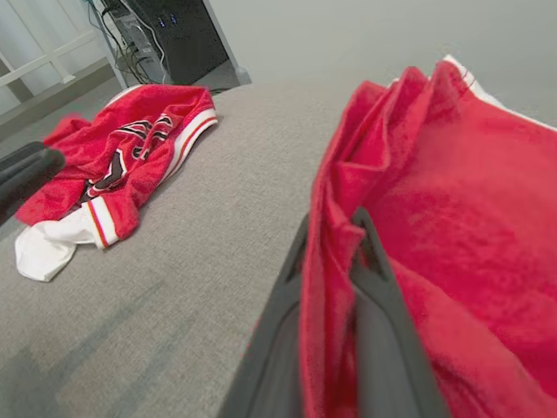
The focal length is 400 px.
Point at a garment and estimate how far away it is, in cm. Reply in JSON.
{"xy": [125, 149], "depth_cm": 37.6}
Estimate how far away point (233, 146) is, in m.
0.396
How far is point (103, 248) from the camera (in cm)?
31.9
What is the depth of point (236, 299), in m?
0.233
